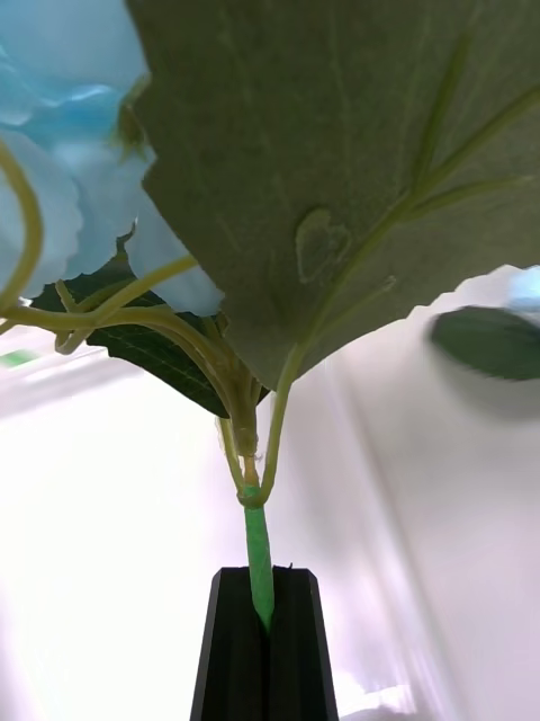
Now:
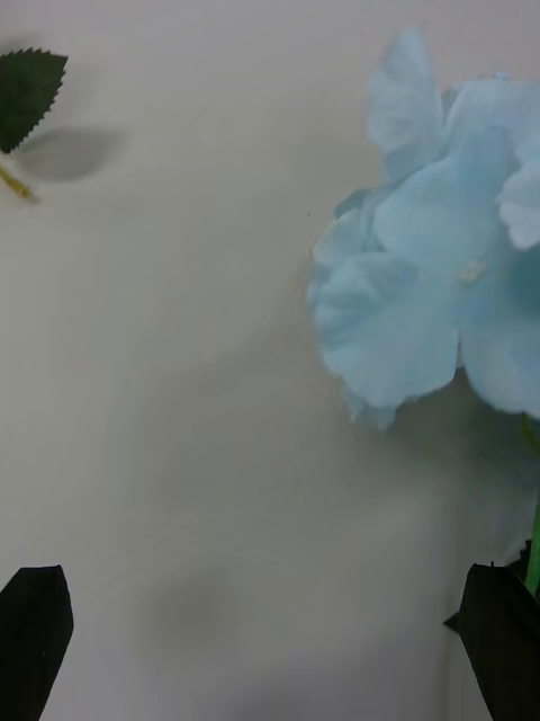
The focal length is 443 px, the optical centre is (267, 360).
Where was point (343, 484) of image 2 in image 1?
out of view
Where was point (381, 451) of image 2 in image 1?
out of view
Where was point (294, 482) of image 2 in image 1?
out of view
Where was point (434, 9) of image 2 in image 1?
out of view
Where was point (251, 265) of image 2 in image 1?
out of view
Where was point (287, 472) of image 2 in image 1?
out of view
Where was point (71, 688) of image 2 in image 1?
[478, 404]
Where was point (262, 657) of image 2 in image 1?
out of view
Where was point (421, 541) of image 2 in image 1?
out of view
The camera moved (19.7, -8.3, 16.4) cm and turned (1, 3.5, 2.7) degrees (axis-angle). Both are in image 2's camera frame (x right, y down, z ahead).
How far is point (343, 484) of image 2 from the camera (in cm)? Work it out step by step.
Match in image 1: out of view, so can't triangulate
Estimated depth ≈ 16.7 cm
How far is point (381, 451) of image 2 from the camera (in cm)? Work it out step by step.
Match in image 1: out of view, so can't triangulate
Estimated depth ≈ 17.0 cm
